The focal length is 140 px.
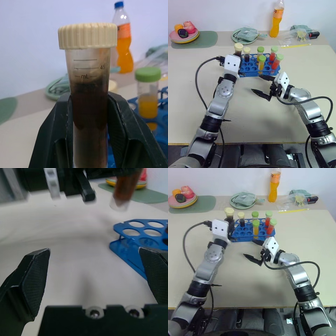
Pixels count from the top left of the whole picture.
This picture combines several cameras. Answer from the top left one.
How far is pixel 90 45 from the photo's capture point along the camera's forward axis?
0.227ft

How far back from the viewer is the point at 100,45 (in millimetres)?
70

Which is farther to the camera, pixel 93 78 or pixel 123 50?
pixel 123 50

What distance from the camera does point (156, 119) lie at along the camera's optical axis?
214mm

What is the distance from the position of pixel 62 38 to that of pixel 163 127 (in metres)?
0.193

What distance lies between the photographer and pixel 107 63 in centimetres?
8.0

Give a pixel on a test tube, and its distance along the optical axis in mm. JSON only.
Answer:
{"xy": [89, 90], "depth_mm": 81}

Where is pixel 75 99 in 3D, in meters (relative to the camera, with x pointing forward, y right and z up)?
(0.086, -0.005, -0.010)

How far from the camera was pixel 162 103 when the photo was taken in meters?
0.252

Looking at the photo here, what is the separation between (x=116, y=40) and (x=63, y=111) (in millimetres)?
48

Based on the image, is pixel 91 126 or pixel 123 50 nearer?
pixel 91 126

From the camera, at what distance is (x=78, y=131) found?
0.093 m

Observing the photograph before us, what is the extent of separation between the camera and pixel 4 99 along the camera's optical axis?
52.9 cm

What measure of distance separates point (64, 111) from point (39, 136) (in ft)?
0.054

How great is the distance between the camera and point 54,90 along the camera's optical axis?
46.2 centimetres

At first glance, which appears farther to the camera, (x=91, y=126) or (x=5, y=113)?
(x=5, y=113)

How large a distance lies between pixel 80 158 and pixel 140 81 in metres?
0.142

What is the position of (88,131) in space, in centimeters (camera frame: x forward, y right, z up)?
(8.9, 0.2, -3.0)
